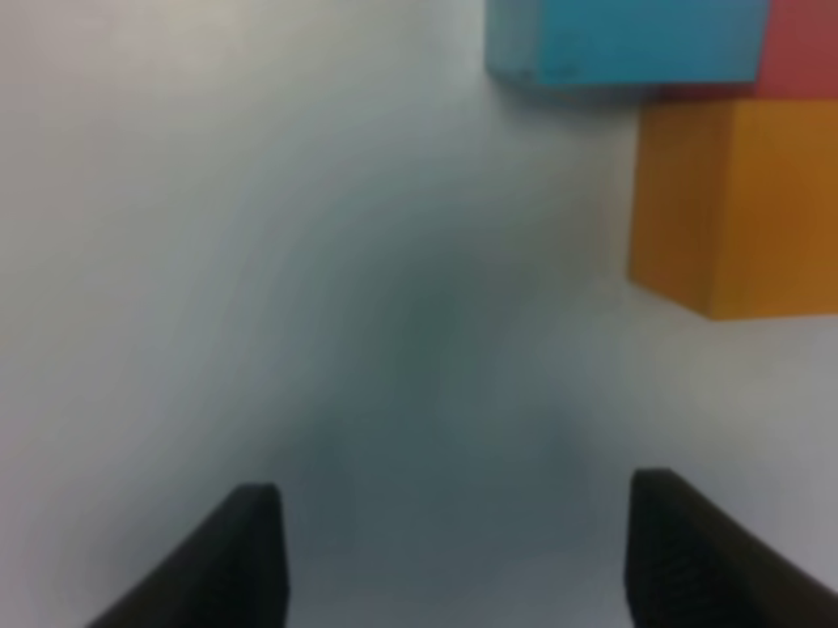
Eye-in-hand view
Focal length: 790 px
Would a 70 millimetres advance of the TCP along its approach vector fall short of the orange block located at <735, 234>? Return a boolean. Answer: false
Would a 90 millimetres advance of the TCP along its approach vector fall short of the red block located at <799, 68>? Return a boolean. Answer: false
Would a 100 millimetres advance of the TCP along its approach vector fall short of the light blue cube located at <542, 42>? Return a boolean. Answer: false
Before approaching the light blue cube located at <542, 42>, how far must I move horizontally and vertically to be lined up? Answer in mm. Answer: 16 right, then 66 up
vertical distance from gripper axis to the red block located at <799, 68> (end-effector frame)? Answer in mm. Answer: 61 up
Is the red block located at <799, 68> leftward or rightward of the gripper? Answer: right
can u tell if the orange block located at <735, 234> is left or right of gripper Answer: right
